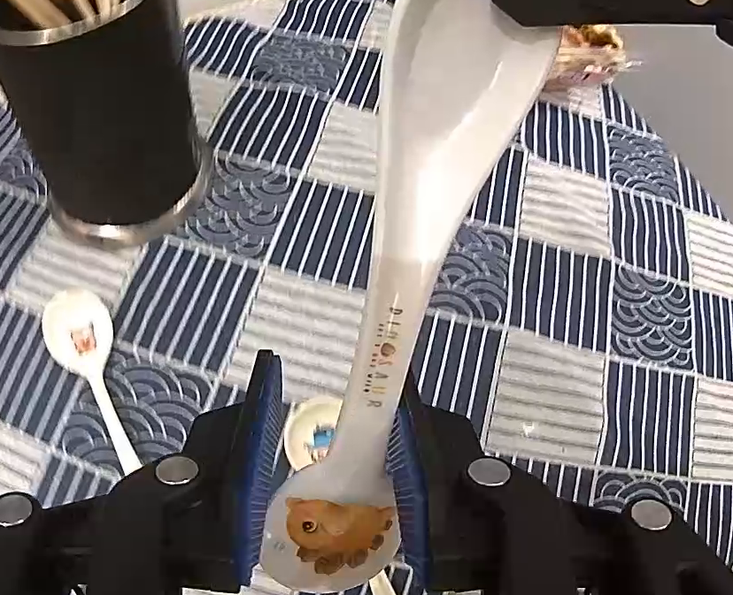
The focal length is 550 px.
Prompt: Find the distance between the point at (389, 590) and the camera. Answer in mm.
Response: Roughly 243 mm from the viewpoint.

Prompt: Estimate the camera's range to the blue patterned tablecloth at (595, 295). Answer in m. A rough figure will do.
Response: 0.34 m.

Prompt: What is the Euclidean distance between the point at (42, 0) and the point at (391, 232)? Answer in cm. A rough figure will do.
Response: 25 cm or so.

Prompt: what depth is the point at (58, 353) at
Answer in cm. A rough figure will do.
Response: The camera is 27 cm from the point at (58, 353).

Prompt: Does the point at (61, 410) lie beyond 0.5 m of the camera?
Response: nope

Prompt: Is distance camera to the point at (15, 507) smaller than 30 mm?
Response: nope

